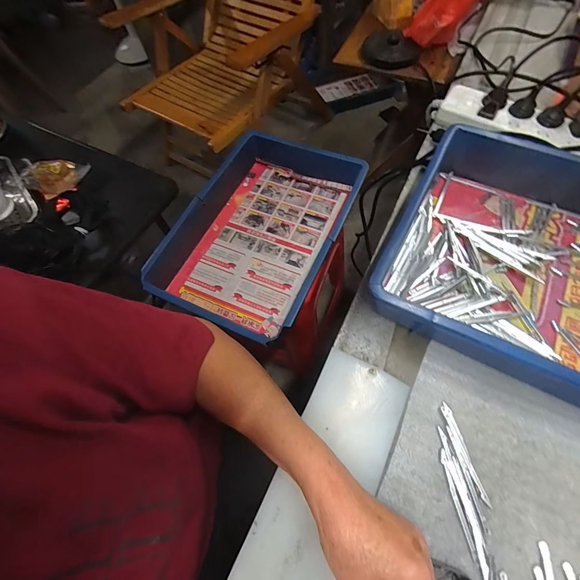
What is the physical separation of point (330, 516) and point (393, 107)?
5.325 feet

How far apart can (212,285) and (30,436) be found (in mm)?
433

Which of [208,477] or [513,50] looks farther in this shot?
[513,50]

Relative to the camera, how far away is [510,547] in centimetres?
26.0

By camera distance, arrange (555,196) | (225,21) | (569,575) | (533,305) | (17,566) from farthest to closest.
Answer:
1. (225,21)
2. (555,196)
3. (533,305)
4. (569,575)
5. (17,566)

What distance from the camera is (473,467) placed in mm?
287

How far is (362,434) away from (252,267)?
1.228 feet

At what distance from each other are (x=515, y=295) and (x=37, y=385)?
1.460 ft

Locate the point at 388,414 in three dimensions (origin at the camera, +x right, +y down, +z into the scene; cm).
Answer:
(10.5, 13.2, 30.8)

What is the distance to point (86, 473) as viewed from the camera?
0.175 meters

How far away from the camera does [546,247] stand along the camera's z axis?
36.9 cm

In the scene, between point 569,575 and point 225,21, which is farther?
point 225,21

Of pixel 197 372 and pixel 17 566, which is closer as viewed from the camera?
pixel 17 566

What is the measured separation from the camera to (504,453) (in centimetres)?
28.7

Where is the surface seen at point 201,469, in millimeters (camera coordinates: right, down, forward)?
(-89, 180, 292)

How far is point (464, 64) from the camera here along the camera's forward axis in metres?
0.540

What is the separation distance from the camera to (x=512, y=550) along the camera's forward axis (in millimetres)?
260

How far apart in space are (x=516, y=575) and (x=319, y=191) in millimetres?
637

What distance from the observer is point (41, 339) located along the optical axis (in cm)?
15.7

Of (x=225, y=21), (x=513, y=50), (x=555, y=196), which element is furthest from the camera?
(x=225, y=21)

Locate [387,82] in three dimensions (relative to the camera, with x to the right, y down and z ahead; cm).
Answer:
(45.5, -97.0, 136.0)

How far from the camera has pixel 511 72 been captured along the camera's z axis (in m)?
0.415

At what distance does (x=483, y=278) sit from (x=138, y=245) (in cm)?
61.1
